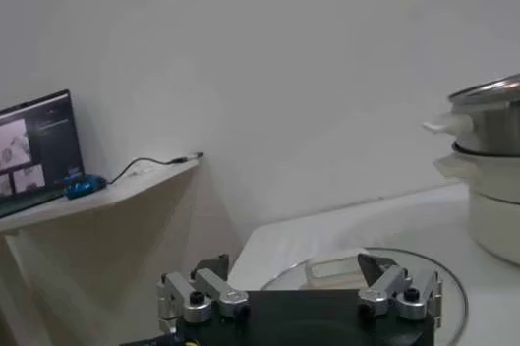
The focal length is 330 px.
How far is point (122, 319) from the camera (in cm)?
97.1
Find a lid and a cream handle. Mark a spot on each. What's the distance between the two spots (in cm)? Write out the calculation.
Lid: pixel (329, 271), depth ≈ 43.2 cm
Cream handle: pixel (452, 123), depth ≈ 40.2 cm
Offset in the image plane ≈ 24.3 cm
Depth offset = 43.2 − 40.2 = 3.0 cm
Total distance = √(offset in the image plane² + depth offset²) = √(24.3² + 3.0²) = 24.5 cm
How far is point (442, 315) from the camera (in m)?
0.35
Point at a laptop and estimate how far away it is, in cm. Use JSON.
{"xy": [22, 141], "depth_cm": 84.1}
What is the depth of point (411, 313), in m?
0.15
